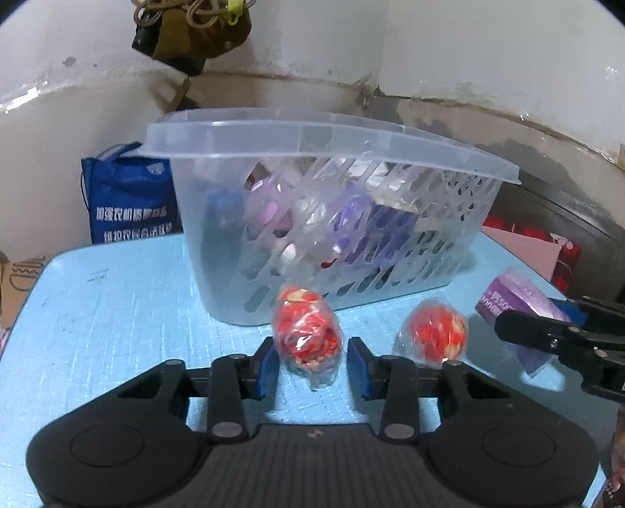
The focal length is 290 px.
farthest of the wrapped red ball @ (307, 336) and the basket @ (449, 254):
the basket
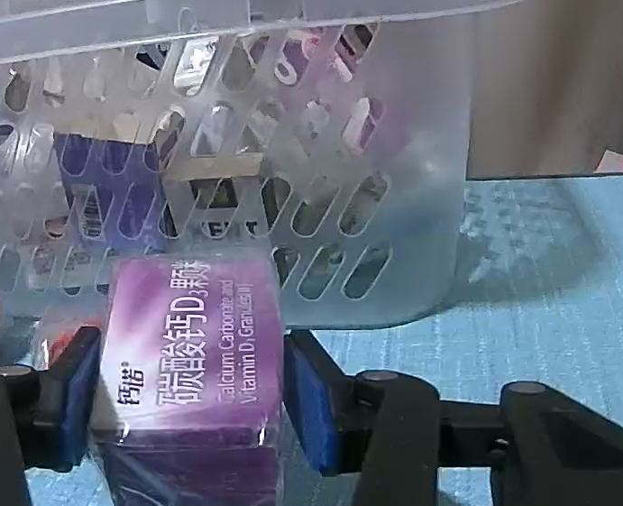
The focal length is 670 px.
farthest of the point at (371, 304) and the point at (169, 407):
the point at (371, 304)
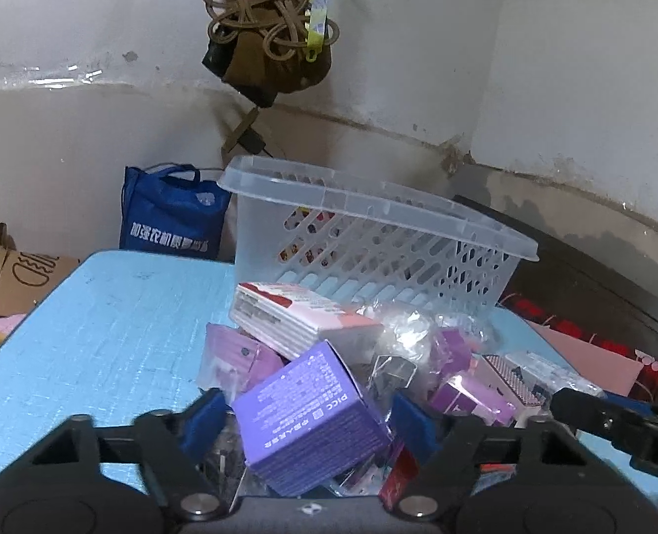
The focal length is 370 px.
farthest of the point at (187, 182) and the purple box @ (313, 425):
the point at (187, 182)
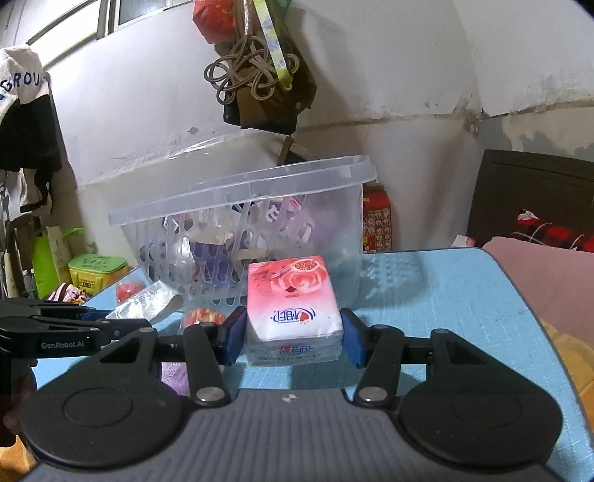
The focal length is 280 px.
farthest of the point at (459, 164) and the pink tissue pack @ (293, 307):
the point at (459, 164)
